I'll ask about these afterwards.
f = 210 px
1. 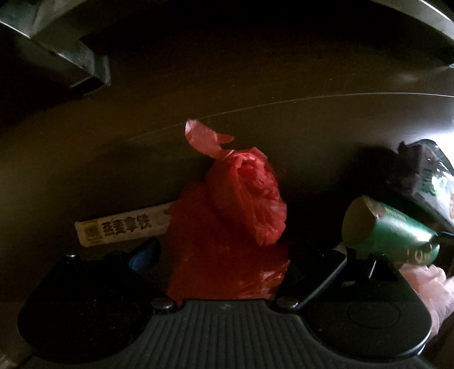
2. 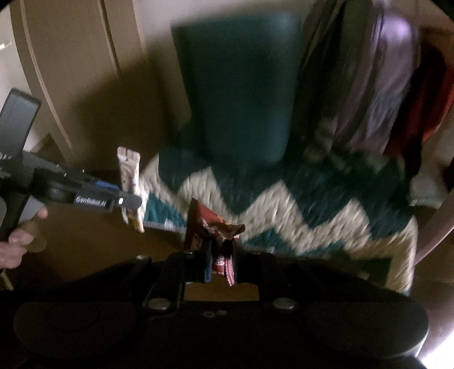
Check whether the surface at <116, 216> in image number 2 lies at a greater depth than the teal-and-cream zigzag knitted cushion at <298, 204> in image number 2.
Yep
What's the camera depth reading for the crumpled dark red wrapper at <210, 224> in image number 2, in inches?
5.2 in
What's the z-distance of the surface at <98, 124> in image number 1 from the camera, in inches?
6.0 in
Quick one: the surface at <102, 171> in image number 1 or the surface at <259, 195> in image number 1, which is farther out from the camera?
The surface at <102, 171> in image number 1
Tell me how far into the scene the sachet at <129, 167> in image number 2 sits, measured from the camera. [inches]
8.4 in
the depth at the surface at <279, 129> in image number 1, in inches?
6.3 in
